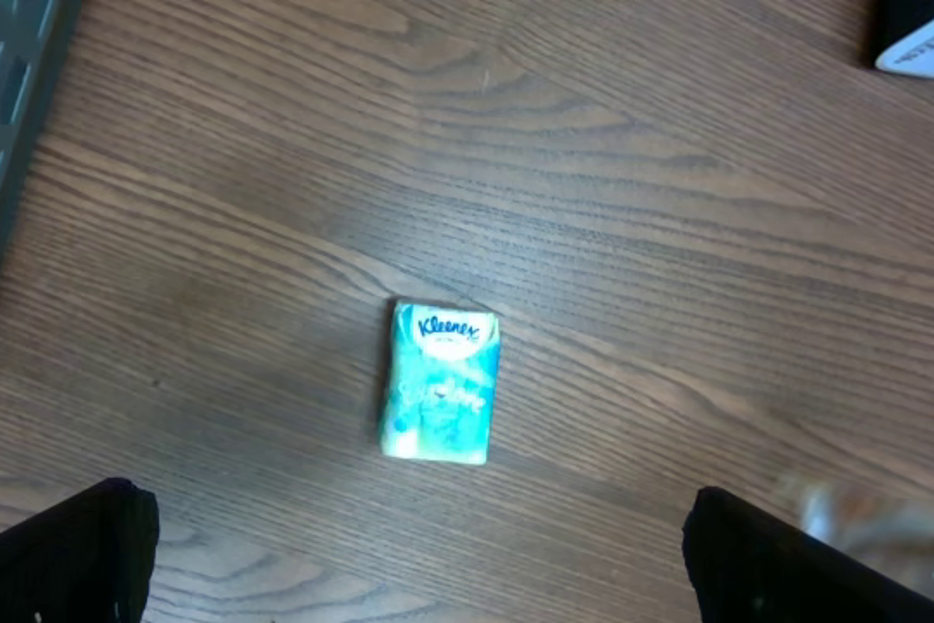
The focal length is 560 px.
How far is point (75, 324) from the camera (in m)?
0.273
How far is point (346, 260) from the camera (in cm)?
28.8
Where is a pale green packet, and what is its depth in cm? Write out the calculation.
Location: (438, 407)
Edge pixels: (433, 459), (449, 309)
Size in pixels = √((449 - 433)² + (459 - 309)²) = 151 px
True size ≈ 7.2 cm
Depth = focal length · true size / size in pixels = 560 · 7.2 / 151 = 26.7 cm
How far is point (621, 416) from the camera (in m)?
0.312
